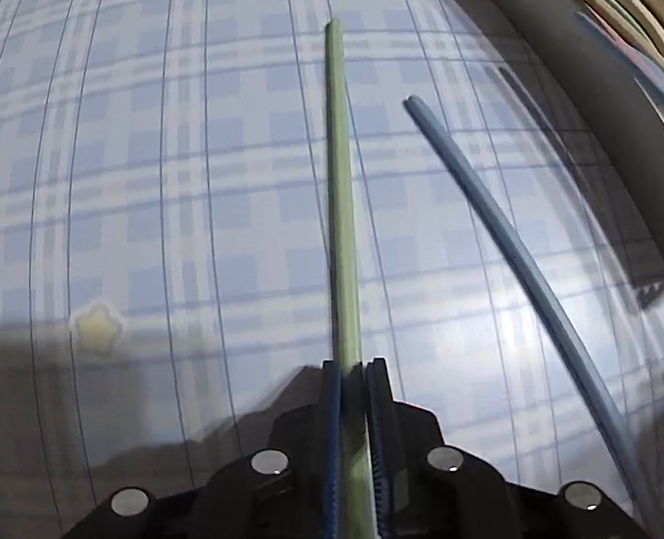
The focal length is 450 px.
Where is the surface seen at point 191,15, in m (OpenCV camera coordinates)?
(-0.059, -0.105, 0.156)

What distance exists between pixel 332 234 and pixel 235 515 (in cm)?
9.3

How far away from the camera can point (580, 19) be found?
131 millimetres

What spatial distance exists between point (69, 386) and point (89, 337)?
18 mm

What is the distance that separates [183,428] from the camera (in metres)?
0.122

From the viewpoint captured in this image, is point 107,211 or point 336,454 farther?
point 107,211

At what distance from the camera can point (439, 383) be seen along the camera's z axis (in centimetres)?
13.2

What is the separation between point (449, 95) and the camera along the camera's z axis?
0.517ft

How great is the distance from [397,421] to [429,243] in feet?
0.222

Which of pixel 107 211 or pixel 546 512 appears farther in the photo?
pixel 107 211

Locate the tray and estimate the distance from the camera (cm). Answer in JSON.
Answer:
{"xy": [579, 56], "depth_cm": 14.5}

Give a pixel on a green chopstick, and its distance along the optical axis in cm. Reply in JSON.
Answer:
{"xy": [339, 180], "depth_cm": 14.4}

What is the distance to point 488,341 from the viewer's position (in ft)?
0.449

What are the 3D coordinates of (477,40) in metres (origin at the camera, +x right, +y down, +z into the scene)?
(0.062, -0.099, 0.167)

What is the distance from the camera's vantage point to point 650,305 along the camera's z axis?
0.479 feet

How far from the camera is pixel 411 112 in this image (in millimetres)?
152

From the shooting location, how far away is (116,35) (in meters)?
0.151

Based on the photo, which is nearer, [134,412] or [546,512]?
[546,512]

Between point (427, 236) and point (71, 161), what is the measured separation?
129 millimetres
